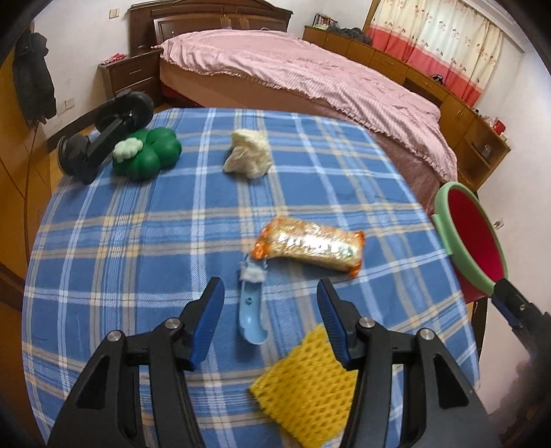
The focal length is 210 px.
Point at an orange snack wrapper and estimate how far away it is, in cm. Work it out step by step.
Location: (326, 246)
Endpoints: (259, 235), (362, 255)
Size in pixels = √((362 - 259)² + (255 - 235)²) = 105 px
Actual size ≈ 9.8 cm
Depth = focal length × actual size / size in pixels = 210 × 9.8 / 105 = 19.6 cm
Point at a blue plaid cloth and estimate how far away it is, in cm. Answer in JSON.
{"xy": [123, 252], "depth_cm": 16.5}
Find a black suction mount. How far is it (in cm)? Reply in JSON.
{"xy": [127, 112], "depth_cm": 22.0}
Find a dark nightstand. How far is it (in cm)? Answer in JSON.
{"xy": [136, 73], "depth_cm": 97.5}
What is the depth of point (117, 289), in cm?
14.5
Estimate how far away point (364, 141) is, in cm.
35.8
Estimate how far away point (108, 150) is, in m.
0.21
